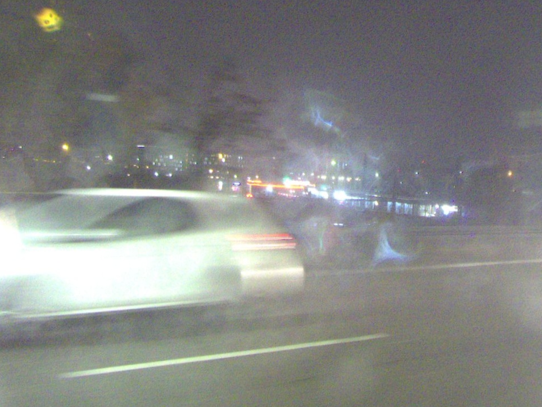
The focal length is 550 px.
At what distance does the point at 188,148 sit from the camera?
56.2 ft

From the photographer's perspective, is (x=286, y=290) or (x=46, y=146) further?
(x=46, y=146)

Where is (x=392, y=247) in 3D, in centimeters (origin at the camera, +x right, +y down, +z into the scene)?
(260, 90, 1188)

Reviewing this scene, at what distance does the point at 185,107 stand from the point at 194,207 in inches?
444

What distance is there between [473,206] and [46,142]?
40.7 feet

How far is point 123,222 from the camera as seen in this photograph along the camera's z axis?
5787 mm

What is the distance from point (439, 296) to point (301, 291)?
2.43m

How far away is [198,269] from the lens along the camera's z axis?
243 inches

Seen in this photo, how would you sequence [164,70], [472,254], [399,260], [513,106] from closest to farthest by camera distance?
[399,260] < [472,254] < [513,106] < [164,70]

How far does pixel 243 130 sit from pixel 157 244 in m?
10.0

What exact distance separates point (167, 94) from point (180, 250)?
36.3 ft

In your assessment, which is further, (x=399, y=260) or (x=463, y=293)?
(x=399, y=260)

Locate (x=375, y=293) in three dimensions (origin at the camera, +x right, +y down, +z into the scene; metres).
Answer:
(1.49, 1.23, 7.96)

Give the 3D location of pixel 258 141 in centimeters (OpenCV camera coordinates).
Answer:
(-41, -189, 1739)

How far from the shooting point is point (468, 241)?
1275 centimetres

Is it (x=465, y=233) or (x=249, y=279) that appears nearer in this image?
(x=249, y=279)

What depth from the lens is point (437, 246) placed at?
12106mm

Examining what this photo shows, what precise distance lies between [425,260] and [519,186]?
4262mm

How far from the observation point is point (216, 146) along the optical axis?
16952mm

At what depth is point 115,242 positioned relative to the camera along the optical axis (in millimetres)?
5780

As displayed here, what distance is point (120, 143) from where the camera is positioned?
9.15 metres

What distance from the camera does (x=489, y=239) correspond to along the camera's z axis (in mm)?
13644

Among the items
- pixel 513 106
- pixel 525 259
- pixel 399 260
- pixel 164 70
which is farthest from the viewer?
pixel 164 70
